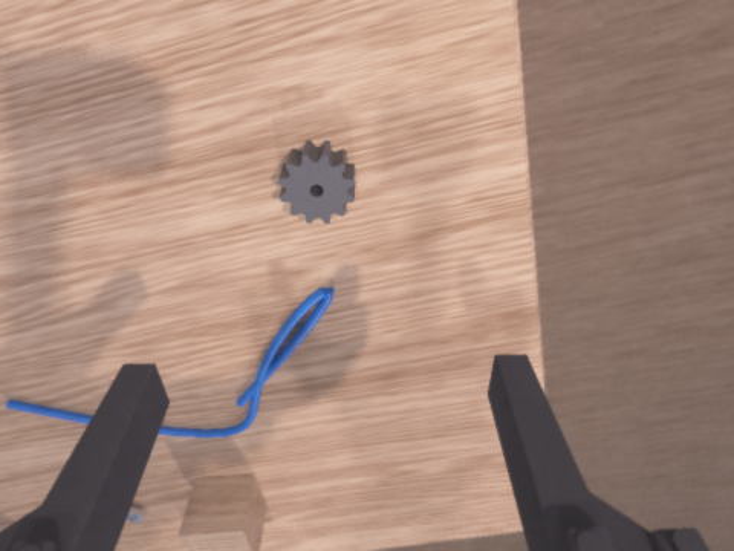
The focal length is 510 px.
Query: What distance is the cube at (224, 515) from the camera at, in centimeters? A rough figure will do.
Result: 33 centimetres
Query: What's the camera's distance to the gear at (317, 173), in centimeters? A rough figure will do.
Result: 20 centimetres
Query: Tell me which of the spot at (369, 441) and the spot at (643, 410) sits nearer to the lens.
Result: the spot at (369, 441)
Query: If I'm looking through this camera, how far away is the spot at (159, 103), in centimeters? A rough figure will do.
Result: 20 centimetres
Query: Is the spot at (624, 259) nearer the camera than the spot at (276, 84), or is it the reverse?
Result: the spot at (276, 84)
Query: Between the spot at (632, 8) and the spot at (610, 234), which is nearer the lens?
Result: the spot at (632, 8)
